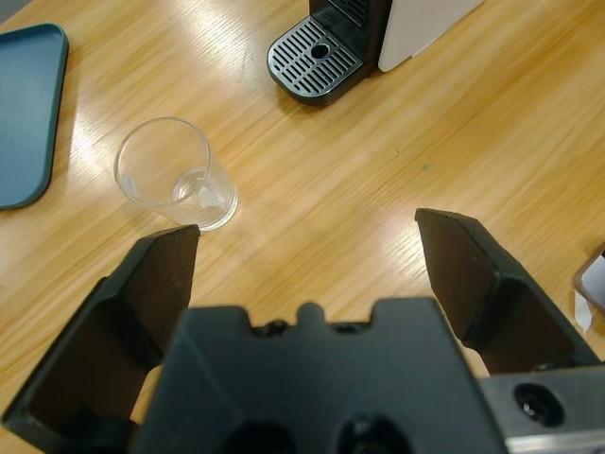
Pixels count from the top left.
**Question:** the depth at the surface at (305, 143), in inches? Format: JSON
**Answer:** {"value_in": 11.6}

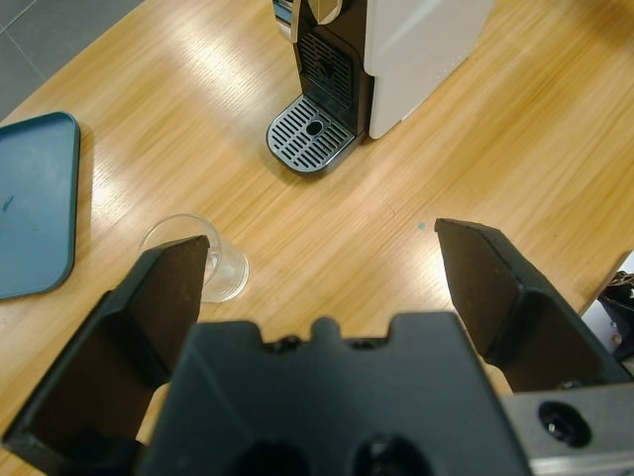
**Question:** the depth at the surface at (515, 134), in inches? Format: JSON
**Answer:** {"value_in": 13.1}

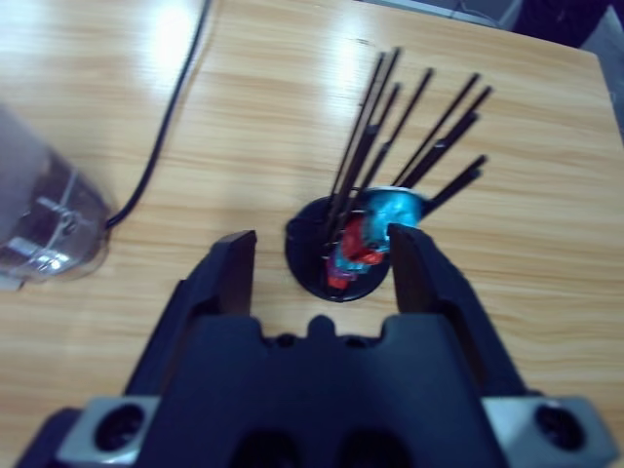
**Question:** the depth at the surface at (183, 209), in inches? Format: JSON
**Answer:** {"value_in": 11.4}

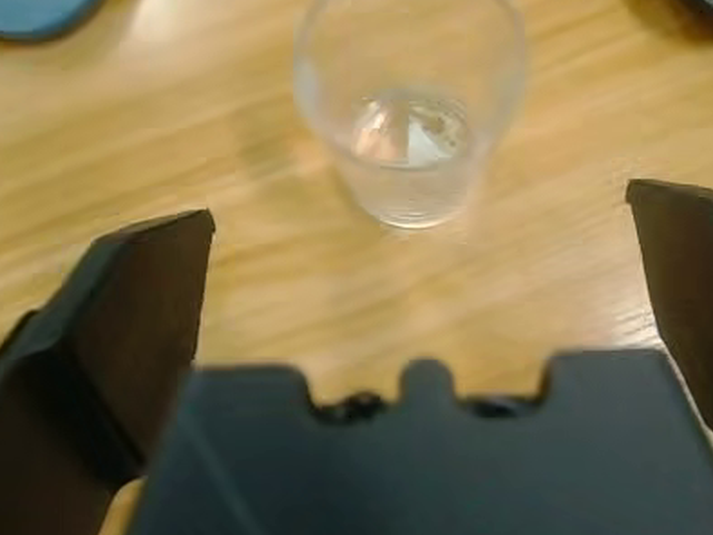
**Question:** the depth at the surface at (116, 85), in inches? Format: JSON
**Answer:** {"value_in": 10.6}

